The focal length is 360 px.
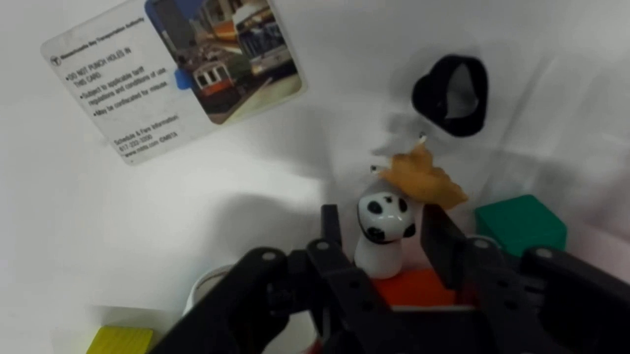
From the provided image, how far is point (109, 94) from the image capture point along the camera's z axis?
5.60 inches

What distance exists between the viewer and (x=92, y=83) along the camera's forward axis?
140 mm

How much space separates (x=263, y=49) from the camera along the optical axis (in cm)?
13.8

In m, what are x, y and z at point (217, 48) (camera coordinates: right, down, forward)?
(-0.038, -0.050, 0.136)

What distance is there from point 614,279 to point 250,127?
0.135m

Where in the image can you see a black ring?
(455, 96)

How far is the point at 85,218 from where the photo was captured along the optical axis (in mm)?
171

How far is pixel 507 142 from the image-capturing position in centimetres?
16.5

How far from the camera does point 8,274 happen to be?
0.186 m

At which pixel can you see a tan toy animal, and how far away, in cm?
(423, 179), 15.3 cm

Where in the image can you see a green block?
(521,223)

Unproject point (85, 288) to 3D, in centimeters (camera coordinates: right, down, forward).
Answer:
(-12.4, 5.9, 19.4)

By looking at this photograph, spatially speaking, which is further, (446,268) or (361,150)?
(361,150)

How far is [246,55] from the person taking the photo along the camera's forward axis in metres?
0.138

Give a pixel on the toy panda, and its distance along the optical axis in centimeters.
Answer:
(385, 219), 15.8 centimeters

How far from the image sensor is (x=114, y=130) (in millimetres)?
150

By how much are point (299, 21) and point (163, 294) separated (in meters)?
0.161

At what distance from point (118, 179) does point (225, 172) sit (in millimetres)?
48

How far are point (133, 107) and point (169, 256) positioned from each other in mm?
80

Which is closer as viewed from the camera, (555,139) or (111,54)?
(111,54)

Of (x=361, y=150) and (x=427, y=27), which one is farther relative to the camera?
(x=361, y=150)
